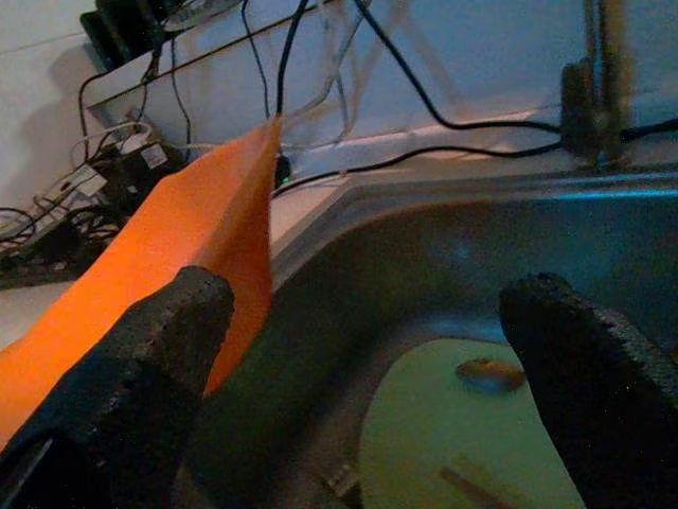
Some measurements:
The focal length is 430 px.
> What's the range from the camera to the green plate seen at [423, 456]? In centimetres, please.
37.3 cm.
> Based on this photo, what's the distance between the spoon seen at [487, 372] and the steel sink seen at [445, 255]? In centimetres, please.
Somewhere around 12.4 cm.
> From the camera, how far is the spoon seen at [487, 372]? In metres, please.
That's 0.418 m.
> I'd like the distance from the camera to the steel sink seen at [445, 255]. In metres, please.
It's about 0.442 m away.
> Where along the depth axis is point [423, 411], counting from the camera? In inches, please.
That's 16.1 in.
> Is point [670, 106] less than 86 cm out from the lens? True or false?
true
